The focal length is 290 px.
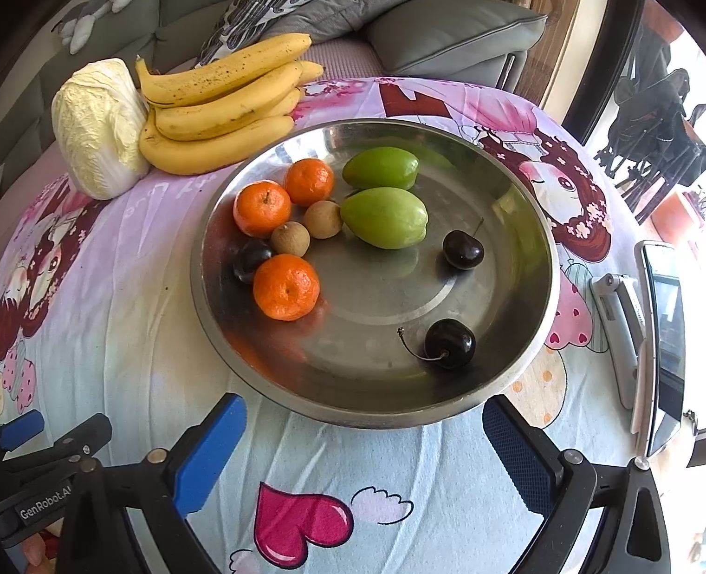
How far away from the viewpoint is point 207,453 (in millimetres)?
69

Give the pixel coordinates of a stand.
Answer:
[622,340]

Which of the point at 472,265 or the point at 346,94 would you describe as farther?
the point at 346,94

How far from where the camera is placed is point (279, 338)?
0.156 m

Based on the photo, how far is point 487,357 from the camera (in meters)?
0.139

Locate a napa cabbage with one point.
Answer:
(96, 128)

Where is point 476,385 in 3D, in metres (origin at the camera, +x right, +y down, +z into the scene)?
(0.056, 0.044, 0.116)

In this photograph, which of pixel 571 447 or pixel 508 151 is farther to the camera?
pixel 508 151

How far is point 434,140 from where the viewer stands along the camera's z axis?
208 mm

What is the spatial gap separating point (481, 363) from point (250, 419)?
0.127 metres

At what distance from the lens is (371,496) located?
11.1 centimetres

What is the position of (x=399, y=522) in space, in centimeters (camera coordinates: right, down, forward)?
(2.2, 11.4, 10.3)

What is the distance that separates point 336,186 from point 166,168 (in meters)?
0.179

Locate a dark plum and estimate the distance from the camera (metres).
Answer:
(251, 258), 0.165 metres

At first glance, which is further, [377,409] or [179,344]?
[179,344]

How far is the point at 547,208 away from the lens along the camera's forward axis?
20.0 cm

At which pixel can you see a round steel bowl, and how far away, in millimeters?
[537, 226], 160 millimeters

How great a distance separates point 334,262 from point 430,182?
0.354 feet

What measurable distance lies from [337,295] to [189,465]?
12.7 cm

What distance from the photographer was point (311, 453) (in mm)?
123

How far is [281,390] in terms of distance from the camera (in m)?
0.115
